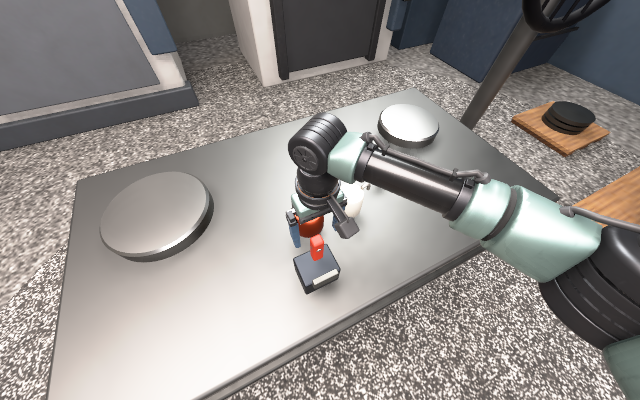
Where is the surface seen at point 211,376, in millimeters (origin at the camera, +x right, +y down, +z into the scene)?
(-266, 432, 566)

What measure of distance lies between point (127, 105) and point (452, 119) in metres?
2.813

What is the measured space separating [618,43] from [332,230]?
439.4 centimetres

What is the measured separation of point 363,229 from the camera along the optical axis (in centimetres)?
80.7

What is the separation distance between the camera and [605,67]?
285.5cm

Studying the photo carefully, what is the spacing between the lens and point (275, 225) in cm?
81.0

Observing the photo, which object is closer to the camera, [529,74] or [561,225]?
[561,225]

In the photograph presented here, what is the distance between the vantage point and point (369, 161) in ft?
0.819

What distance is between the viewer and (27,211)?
5.723ft

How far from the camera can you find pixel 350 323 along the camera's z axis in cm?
69.2

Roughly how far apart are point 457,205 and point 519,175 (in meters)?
1.032

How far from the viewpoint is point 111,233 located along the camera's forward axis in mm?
719

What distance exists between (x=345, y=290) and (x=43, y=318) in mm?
1843

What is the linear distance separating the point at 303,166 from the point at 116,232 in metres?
0.766

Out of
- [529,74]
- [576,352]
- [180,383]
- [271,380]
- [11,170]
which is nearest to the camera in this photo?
[180,383]

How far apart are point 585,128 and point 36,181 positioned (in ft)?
16.105

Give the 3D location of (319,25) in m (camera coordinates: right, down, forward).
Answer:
(-0.005, -1.863, 2.467)

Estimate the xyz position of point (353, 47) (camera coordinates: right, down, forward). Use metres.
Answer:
(0.409, -1.863, 2.822)

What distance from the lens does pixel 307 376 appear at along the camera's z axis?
1.205 metres

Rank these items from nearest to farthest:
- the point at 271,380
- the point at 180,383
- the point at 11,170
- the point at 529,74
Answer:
1. the point at 180,383
2. the point at 271,380
3. the point at 11,170
4. the point at 529,74

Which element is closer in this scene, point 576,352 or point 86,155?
point 576,352

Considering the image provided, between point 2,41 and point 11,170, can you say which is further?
point 11,170

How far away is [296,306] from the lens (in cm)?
66.0
